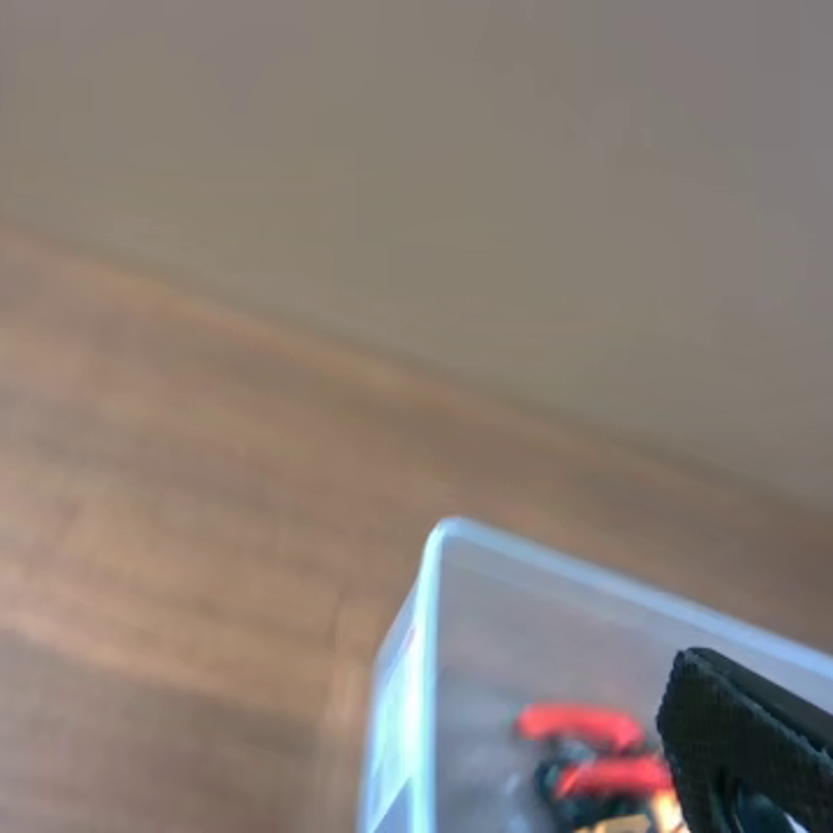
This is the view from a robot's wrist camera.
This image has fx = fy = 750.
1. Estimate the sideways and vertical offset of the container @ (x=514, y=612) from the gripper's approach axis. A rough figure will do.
It's 107 millimeters to the right and 196 millimeters down in the gripper's frame.
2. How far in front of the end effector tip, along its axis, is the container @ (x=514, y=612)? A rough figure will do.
Around 243 millimeters to go.
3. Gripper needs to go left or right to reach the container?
The container? right.
